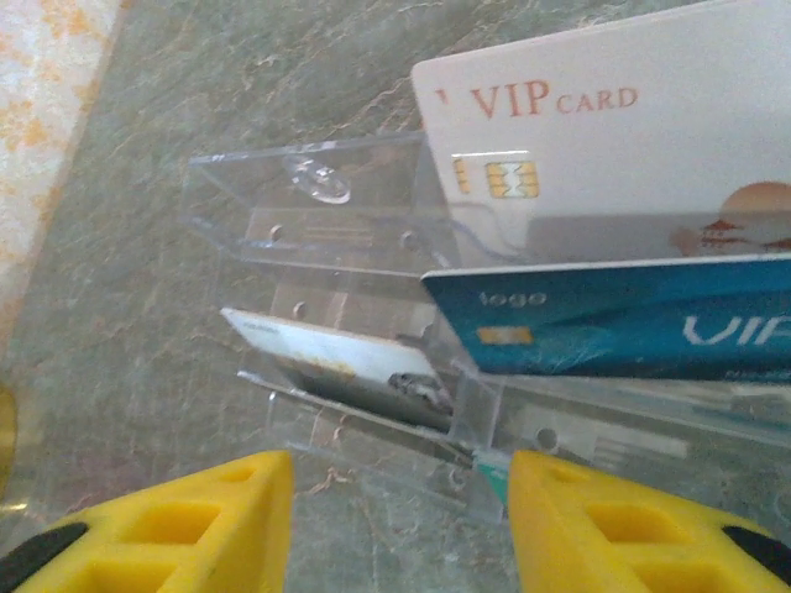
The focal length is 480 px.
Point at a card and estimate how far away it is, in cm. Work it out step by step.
Location: (649, 116)
Edge pixels: (600, 26), (614, 251)
Span in the image = √((614 − 600)² + (251 − 26)²) = 225 px
Real span ≈ 4.3 cm
Distance = focal length × real span ÷ span in the image = 480 × 4.3 ÷ 225 = 9.2 cm
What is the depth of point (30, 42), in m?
0.534
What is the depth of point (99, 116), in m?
0.496
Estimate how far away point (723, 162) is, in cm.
8.2
